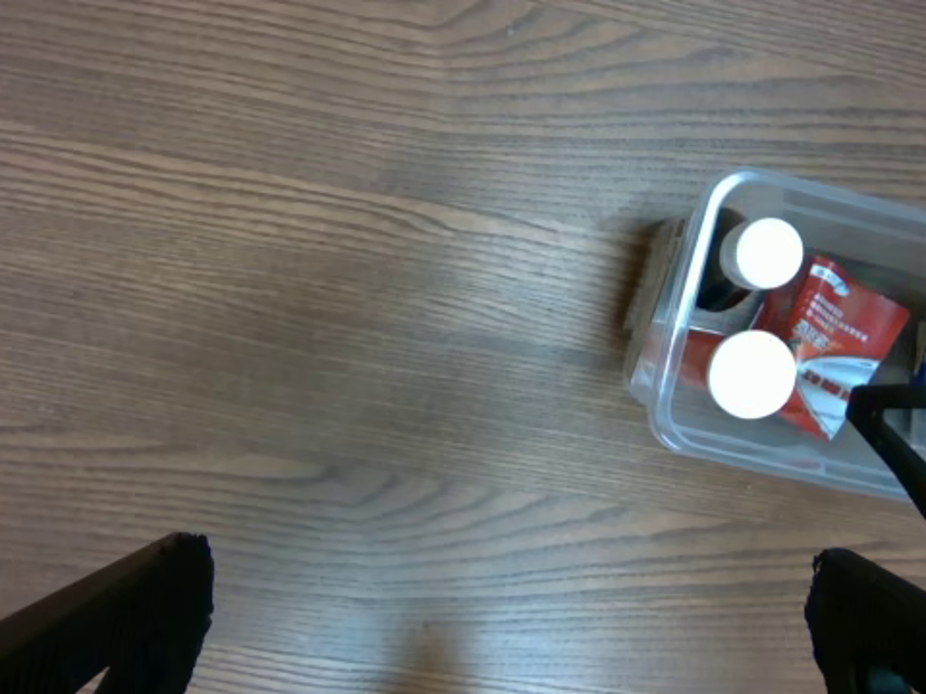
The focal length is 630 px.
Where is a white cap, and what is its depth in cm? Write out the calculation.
Position in the image: (751, 369)
Endpoints: (713, 355), (789, 393)
Size in pixels = √((789 - 713)² + (393 - 355)²) = 85 px
Physical size ≈ 3.4 cm
Depth = focal length × physical size / size in pixels = 630 × 3.4 / 85 = 25.2 cm
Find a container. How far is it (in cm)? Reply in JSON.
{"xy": [894, 241], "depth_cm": 32.9}
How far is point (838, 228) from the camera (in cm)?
32.7
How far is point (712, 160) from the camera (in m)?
0.374
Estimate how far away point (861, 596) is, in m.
0.082
